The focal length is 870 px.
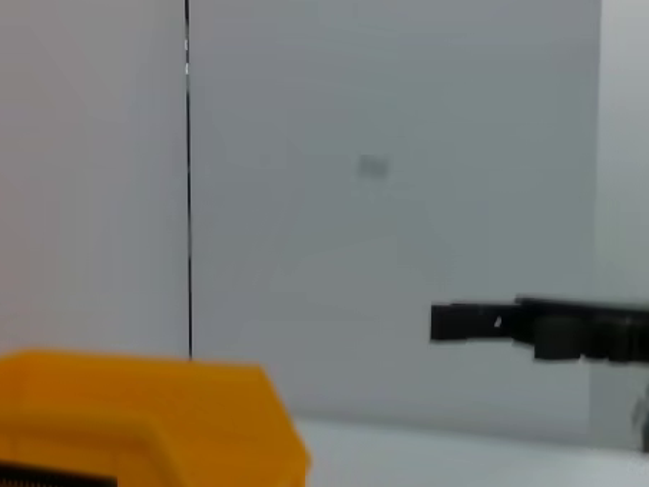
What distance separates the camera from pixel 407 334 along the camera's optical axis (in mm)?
845

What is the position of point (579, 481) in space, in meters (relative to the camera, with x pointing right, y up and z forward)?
(0.202, -0.190, 0.699)

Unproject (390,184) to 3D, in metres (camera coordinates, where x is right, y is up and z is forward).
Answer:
(0.063, 0.057, 0.840)

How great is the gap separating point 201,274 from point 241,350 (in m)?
0.089

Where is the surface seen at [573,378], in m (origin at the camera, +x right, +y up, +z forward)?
(0.227, -0.124, 0.805)

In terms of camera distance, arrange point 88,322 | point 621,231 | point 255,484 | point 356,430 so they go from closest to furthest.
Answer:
1. point 255,484
2. point 88,322
3. point 356,430
4. point 621,231

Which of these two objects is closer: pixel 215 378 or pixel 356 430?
pixel 215 378

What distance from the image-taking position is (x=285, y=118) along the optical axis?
866mm

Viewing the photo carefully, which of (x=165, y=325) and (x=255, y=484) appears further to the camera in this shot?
(x=165, y=325)

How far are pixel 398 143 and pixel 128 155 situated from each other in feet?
0.833

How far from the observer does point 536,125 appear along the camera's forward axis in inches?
31.54

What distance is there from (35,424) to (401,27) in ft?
1.741

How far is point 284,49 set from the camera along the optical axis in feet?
2.829

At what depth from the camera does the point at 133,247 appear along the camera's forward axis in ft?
2.677

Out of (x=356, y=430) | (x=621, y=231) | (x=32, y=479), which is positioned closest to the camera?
(x=32, y=479)

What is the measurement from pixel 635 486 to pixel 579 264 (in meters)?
0.203

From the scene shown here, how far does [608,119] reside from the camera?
94.97 inches

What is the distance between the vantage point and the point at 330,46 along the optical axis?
2.788 ft

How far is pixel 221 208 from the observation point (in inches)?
35.11

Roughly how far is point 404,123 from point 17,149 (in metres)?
0.355

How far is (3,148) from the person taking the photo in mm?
652

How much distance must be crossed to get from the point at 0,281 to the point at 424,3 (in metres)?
0.452
